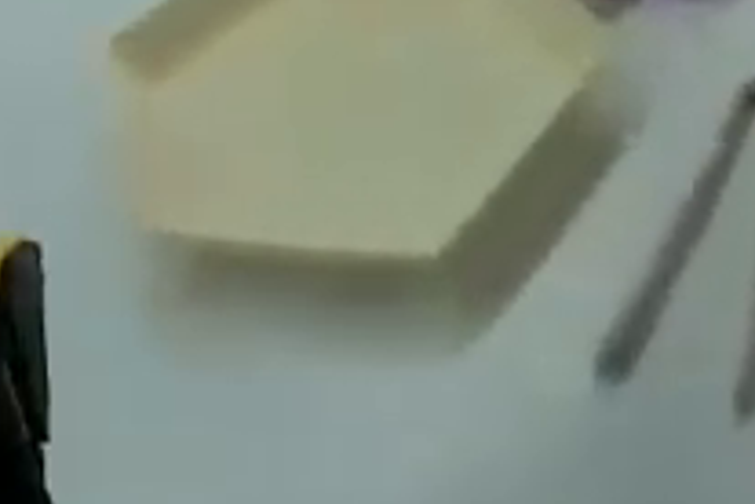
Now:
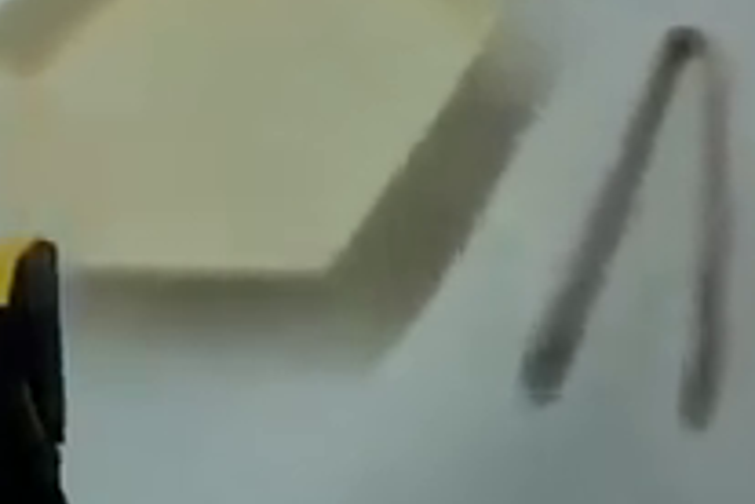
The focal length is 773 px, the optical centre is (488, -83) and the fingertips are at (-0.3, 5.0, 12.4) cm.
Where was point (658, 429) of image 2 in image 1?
[712, 420]
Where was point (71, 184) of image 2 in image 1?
[191, 181]
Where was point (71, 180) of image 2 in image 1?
[191, 178]
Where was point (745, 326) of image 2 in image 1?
out of view
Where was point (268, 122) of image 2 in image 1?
[382, 137]
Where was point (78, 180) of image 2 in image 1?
[198, 178]
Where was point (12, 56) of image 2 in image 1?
[142, 67]
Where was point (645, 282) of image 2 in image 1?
[711, 293]
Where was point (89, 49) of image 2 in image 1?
[214, 65]
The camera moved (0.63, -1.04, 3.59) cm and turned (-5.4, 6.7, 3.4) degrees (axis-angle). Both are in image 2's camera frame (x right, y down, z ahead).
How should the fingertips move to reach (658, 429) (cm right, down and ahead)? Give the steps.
Match in image 1: (712, 420)
Lens distortion: noticeable, but triangulation still works here
Without the rotation = (712, 420) rotated by (5.4, -6.7, -3.4) degrees = (633, 300)
Disparity in y = 300 - 429 = -129 px
Pixels from centre = 300 - (-83) = 383 px
Depth = (focal length * move down - pixels from centre * move ahead) / disparity = (773 * (-1.04) - 383 * 3.59) / (-129) = (-803.92 - 1374.97) / (-129) = -2178.89 / (-129) = 16.9 cm
Right of the camera ~ 4.5 cm
Down from the camera ~ 13.6 cm
From the fingertips = (right, down, depth) - fingertips = (4.5, 13.6, 16.9) - (-0.3, 5.0, 12.4) = (4.8, 8.6, 4.5) cm
Between the fingers? no
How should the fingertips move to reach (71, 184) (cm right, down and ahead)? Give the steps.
Match in image 1: (191, 181)
Lens distortion: too large to triangulate
Depth ~ 24.1 cm
Right of the camera ~ -15.3 cm
Down from the camera ~ 9.8 cm
From the fingertips = (right, down, depth) - fingertips = (-15.3, 9.8, 24.1) - (-0.3, 5.0, 12.4) = (-15.0, 4.8, 11.7) cm
Between the fingers? no
